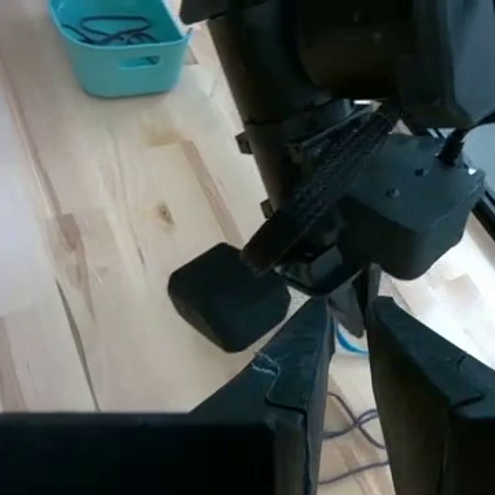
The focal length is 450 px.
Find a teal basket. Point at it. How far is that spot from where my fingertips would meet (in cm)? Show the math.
Where the fingertips would meet: at (354, 322), depth ≈ 10.9 cm
Teal basket: at (117, 69), depth ≈ 36.0 cm
Forward = object depth − fingertip depth = 36.0 − 10.9 = 25.1 cm
Right of the fingertips ≈ -16.7 cm
Down from the fingertips ≈ -16.1 cm
Straight-line distance = √(forward² + right² + down²) = √(25.1² + (-16.7)² + (-16.1)²) = 34.2 cm
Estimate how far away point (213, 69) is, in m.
0.447
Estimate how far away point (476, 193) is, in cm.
19.1
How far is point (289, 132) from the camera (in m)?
0.198
